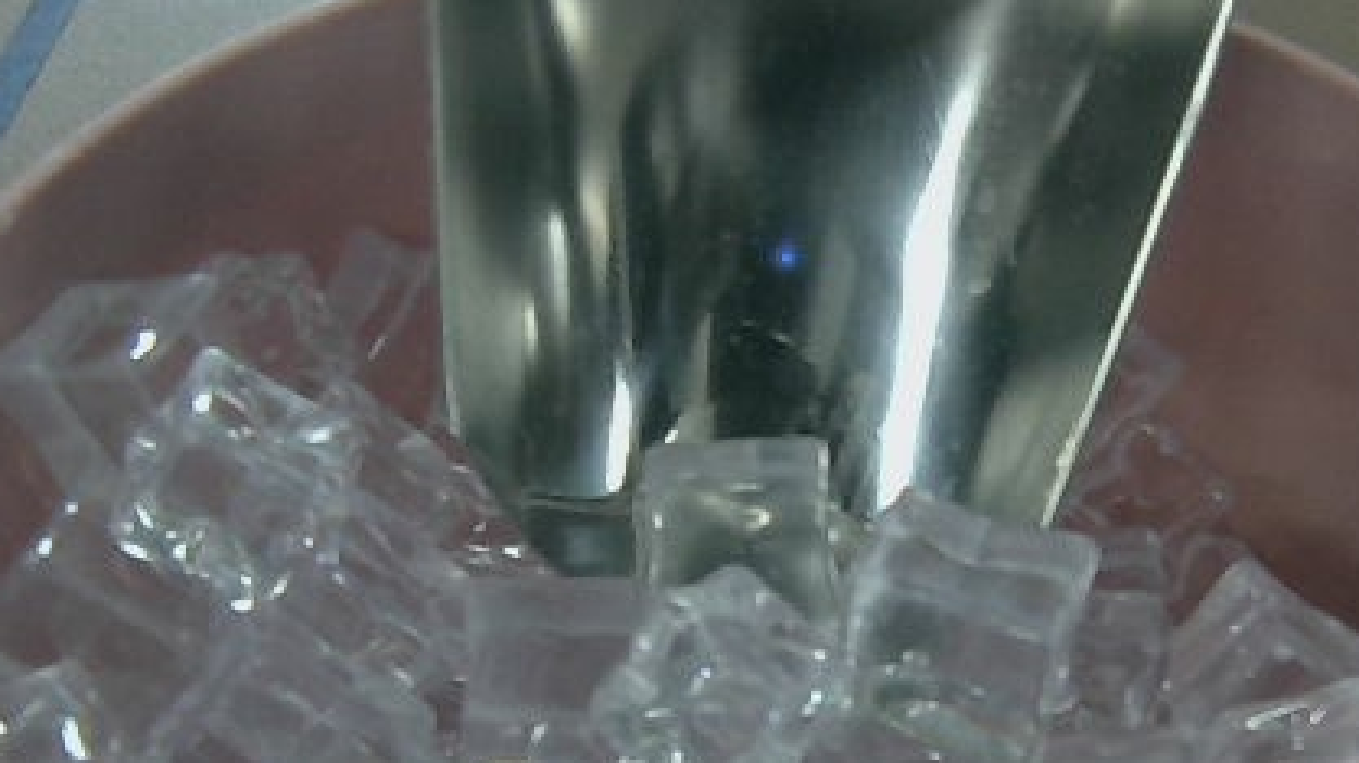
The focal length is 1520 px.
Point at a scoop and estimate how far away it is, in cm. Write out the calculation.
Pixel: (816, 102)
Opposite edges: (438, 194), (1168, 194)
Size in pixels = 1168 − 438 = 730 px
True size ≈ 9.4 cm
Depth = focal length × true size ÷ size in pixels = 1520 × 9.4 ÷ 730 = 19.6 cm
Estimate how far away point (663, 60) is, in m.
0.190
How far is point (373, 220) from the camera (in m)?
0.209
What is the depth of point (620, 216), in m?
0.194
